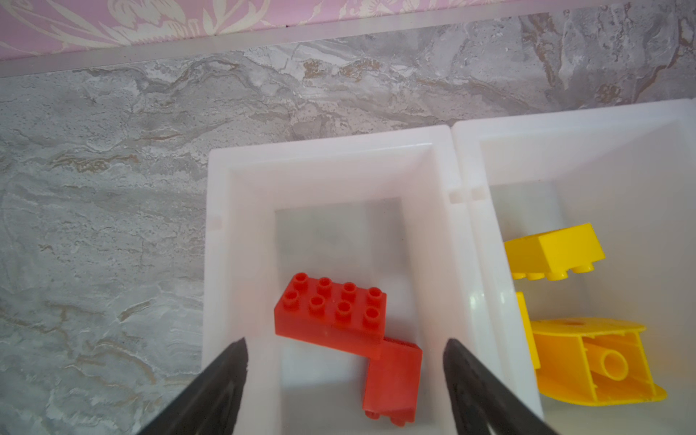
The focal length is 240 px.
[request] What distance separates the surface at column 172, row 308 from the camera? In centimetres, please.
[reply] 18
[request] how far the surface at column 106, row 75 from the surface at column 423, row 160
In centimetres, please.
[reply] 30
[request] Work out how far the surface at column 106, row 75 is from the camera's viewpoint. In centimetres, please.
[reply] 23
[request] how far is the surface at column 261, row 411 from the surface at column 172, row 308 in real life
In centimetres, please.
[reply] 10
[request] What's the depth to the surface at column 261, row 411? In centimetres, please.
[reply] 13
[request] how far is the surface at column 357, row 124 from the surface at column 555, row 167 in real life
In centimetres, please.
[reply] 14
